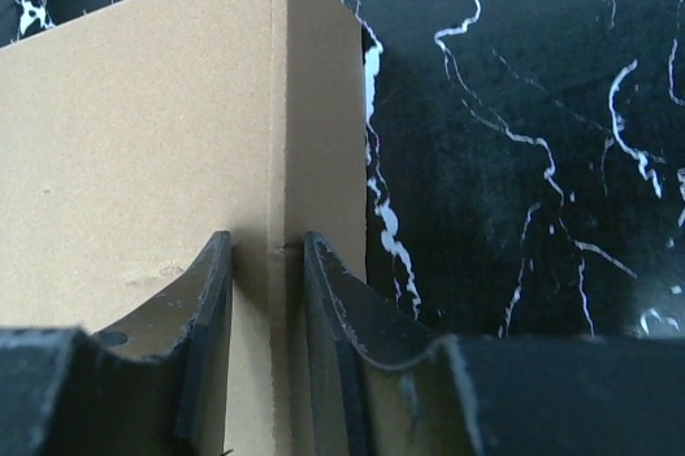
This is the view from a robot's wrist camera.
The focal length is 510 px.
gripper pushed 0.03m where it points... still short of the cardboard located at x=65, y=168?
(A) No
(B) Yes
(B)
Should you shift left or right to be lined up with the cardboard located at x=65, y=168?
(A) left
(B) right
(A)
